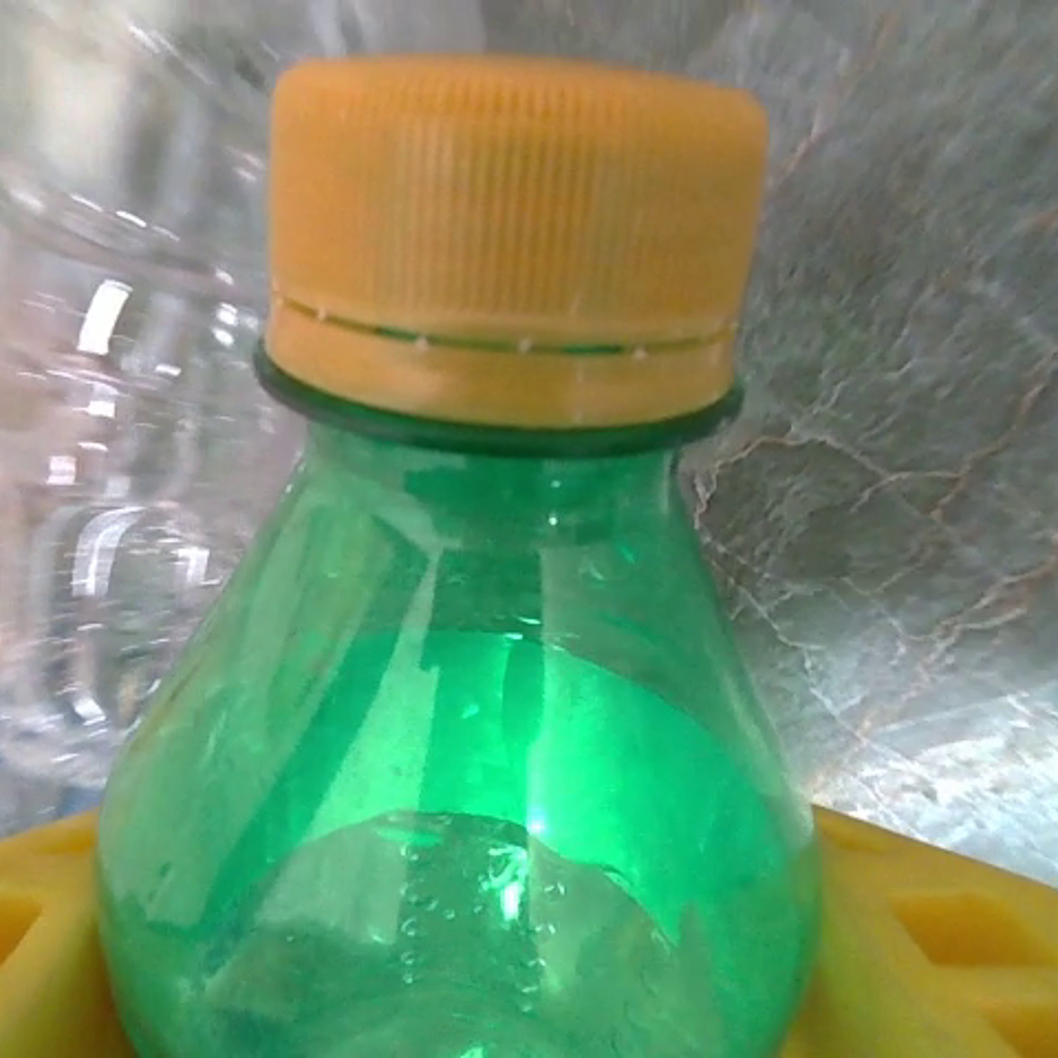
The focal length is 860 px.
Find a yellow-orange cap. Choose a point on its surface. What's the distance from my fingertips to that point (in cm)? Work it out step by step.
Where the fingertips would meet: pixel (464, 845), depth ≈ 9.3 cm
Yellow-orange cap: pixel (512, 241), depth ≈ 6.0 cm
Ahead = object depth − fingertip depth = 6.0 − 9.3 = -3.3 cm
Right of the fingertips ≈ 0.3 cm
Down from the fingertips ≈ -5.5 cm
Distance = √(ahead² + right² + down²) = √((-3.3)² + 0.3² + (-5.5)²) = 6.4 cm
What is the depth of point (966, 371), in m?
0.103
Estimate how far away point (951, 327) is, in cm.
10.2
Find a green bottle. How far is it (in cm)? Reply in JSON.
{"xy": [448, 799], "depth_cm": 6.5}
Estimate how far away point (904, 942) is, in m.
0.063
